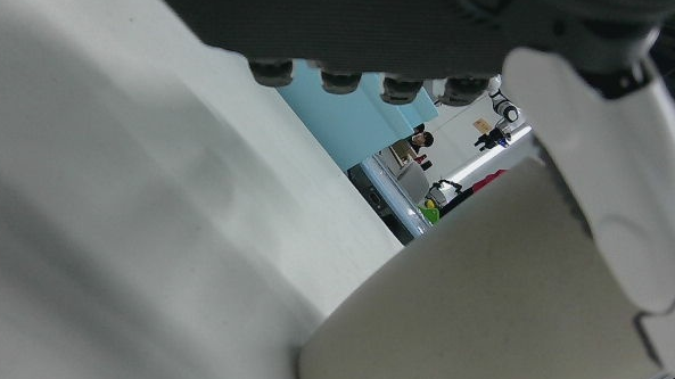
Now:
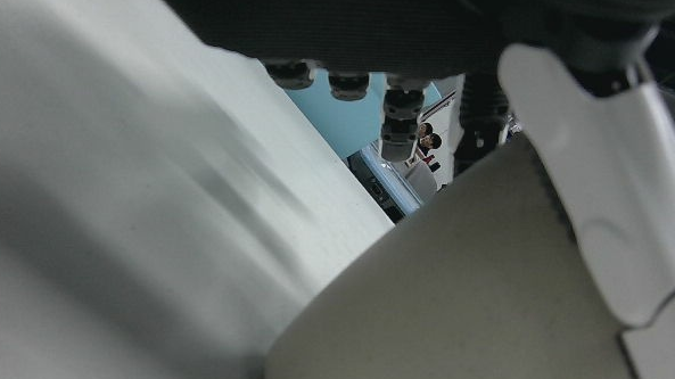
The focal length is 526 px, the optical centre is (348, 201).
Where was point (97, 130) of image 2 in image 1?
[151, 174]
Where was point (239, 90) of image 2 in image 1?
[253, 113]
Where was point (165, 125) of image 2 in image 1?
[200, 161]
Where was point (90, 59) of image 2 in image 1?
[138, 105]
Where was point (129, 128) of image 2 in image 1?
[173, 168]
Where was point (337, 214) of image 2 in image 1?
[342, 228]
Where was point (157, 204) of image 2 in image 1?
[202, 238]
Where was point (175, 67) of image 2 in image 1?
[201, 99]
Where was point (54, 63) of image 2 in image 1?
[113, 115]
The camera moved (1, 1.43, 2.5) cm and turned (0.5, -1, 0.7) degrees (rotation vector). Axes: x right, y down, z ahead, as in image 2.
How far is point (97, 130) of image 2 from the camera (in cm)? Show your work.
Same point in image 1: (151, 174)
Lens distortion: small
Corrected for the turn = (151, 174) rotated by (-0.5, 1, -0.7) degrees = (161, 181)
Parallax in x = 161 - 97 = 64 px
Pixels from centre = 161 - 348 = -187 px
Depth = (focal length × move right - pixels from centre × move ahead) / parallax = (526 × 1 - (-187) × 2.5) / 64 = (526 - (-467.5)) / 64 = 993.5 / 64 = 15.5 cm
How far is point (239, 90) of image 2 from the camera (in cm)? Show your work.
Same point in image 1: (253, 113)
Lens distortion: small
Corrected for the turn = (253, 113) rotated by (-0.5, 1, -0.7) degrees = (262, 119)
Parallax in y = 119 - 90 = 29 px
Pixels from centre = 119 - 201 = -82 px
Depth = (focal length × move down - pixels from centre × move ahead) / parallax = (526 × 1.43 - (-82) × 2.5) / 29 = (752.18 - (-205)) / 29 = 957.18 / 29 = 33.0 cm
